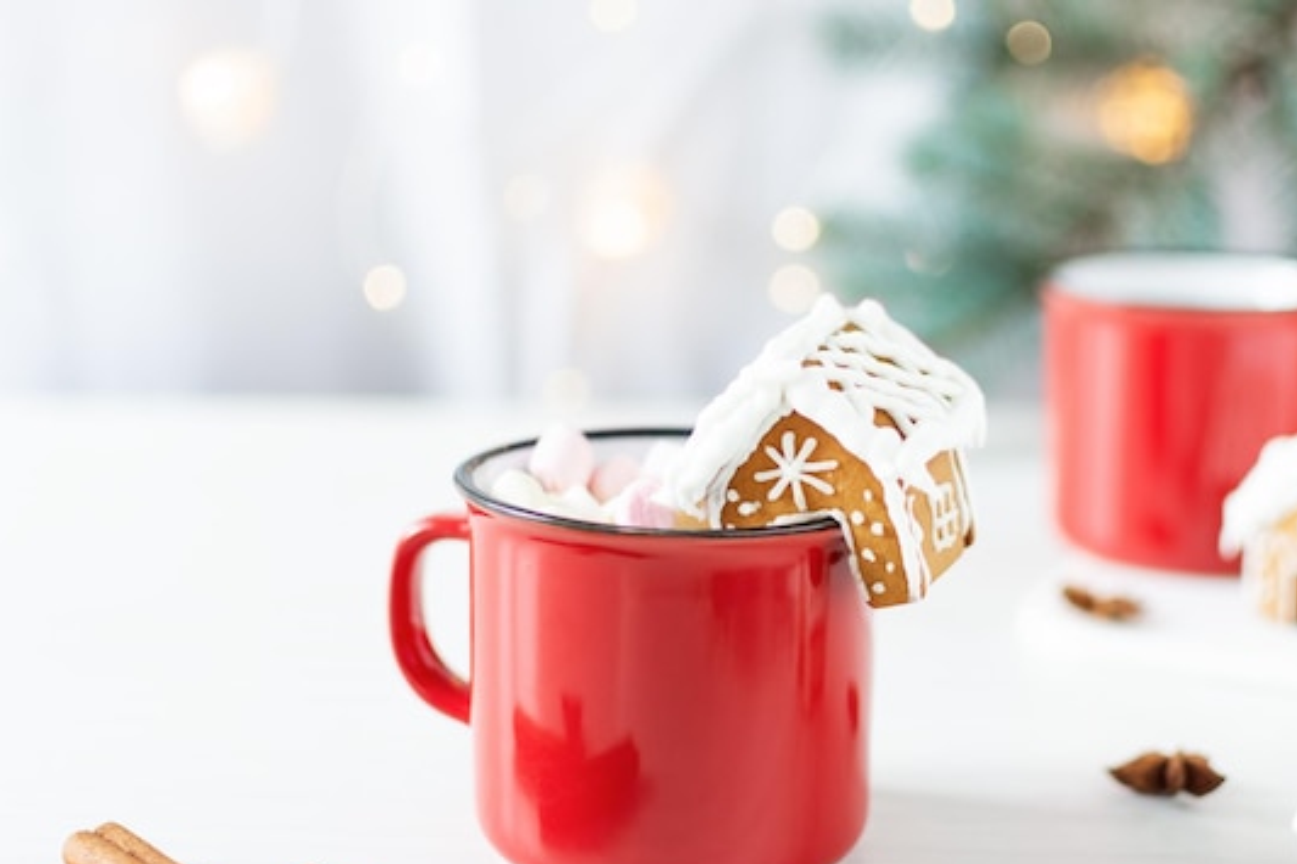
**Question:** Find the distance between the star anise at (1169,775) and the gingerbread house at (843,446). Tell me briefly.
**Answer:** approx 5.3 inches

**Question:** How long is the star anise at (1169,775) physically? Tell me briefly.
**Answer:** close to 1.0 inches

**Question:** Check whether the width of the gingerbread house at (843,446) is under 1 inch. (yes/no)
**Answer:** no

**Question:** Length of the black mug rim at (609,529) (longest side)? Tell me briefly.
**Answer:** close to 3.2 inches

